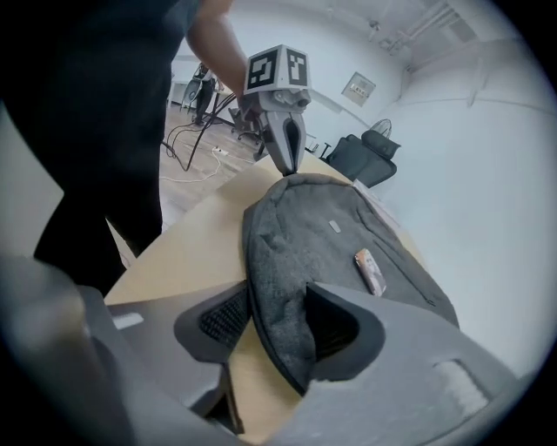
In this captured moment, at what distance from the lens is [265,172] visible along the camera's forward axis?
0.923ft

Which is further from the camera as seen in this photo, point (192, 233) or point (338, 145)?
point (338, 145)

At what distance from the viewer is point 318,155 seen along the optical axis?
2.539m

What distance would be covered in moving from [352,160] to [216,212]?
1138 mm

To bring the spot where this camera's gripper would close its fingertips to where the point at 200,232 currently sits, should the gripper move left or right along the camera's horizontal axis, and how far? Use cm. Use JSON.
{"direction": "left", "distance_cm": 8.1}

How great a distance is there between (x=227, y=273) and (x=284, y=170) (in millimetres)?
173

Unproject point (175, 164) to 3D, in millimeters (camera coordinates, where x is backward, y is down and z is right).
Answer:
(-1209, -597, -1171)

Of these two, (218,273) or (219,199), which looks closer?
(218,273)

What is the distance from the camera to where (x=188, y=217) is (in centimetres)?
13.9

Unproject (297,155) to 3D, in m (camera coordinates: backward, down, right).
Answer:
(-0.212, -0.105, 0.032)

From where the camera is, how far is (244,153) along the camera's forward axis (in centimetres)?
199.0

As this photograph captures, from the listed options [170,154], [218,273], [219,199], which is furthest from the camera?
[170,154]

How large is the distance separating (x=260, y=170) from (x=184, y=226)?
0.658 feet

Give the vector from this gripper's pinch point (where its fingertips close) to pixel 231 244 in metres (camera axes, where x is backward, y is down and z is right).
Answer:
(-0.035, -0.022, -0.047)

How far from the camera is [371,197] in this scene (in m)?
0.472

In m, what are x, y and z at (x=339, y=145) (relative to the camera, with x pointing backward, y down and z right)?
(-2.179, -1.357, 1.155)

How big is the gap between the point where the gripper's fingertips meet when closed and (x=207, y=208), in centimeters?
11.9

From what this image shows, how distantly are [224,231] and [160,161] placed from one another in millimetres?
1735

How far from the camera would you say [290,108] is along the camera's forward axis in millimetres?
177

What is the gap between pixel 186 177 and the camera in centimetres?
117.5

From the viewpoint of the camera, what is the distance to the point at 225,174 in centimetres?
146.0

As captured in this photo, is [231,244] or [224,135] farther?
[224,135]

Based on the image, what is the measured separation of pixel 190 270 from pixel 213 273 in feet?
0.073

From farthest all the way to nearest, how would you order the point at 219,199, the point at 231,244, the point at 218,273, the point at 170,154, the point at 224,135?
the point at 224,135 > the point at 170,154 > the point at 219,199 > the point at 231,244 > the point at 218,273

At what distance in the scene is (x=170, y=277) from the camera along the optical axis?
0.091 metres

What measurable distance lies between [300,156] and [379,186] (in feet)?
4.952
